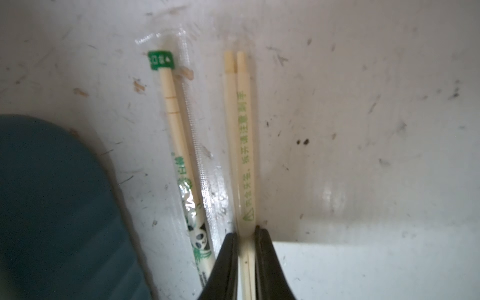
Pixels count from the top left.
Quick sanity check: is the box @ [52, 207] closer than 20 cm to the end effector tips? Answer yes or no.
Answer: yes
